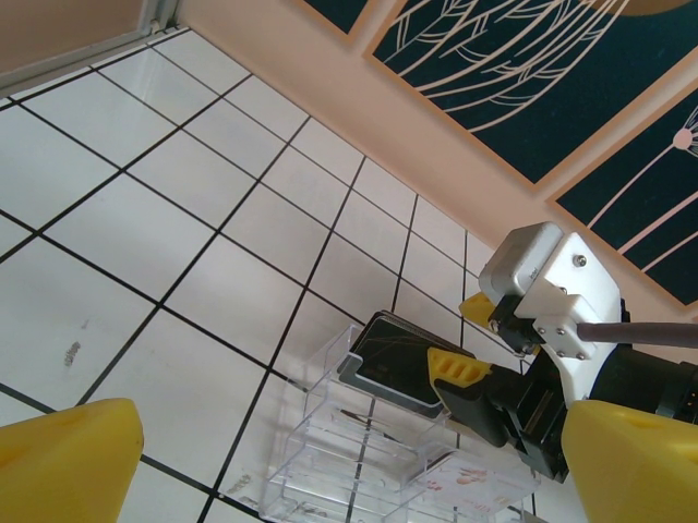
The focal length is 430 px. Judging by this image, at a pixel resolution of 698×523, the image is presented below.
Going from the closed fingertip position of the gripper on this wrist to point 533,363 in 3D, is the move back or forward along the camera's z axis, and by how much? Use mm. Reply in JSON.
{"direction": "forward", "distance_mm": 126}

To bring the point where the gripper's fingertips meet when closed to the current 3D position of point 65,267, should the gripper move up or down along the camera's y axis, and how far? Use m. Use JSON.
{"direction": "up", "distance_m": 0.032}

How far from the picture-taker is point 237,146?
0.494 meters

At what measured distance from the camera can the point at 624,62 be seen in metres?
0.526

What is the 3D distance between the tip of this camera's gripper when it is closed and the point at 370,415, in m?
0.299

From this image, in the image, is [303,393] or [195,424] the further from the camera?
[303,393]

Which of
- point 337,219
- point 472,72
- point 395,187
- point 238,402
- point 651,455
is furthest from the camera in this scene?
point 395,187

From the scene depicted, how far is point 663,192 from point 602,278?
54.4 cm

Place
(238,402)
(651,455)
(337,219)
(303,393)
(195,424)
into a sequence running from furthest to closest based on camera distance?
(337,219)
(303,393)
(238,402)
(195,424)
(651,455)

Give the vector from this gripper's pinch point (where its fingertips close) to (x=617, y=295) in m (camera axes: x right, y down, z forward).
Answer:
(0.128, -0.019, 0.110)

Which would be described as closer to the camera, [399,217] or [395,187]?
[399,217]

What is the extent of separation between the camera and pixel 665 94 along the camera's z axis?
53.7 centimetres

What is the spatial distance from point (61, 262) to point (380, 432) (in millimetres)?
283

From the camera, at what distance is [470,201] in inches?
26.93

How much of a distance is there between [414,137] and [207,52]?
311 millimetres

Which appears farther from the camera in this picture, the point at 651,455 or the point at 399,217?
the point at 399,217

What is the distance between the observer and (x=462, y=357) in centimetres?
26.0

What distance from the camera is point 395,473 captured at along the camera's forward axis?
0.356m

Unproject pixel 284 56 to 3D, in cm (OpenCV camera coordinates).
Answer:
(-8.9, -29.6, 61.1)

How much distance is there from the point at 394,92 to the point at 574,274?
1.608 ft

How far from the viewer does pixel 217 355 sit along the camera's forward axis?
33.1cm

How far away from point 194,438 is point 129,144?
0.918 ft

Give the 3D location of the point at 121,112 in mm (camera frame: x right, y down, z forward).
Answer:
(-224, -150, 425)

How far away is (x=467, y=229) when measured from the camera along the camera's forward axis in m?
0.688

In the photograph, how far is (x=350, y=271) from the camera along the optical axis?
18.63 inches

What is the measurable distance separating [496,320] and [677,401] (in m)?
0.086

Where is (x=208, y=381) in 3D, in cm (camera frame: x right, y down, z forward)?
(-10.1, 8.7, 31.5)
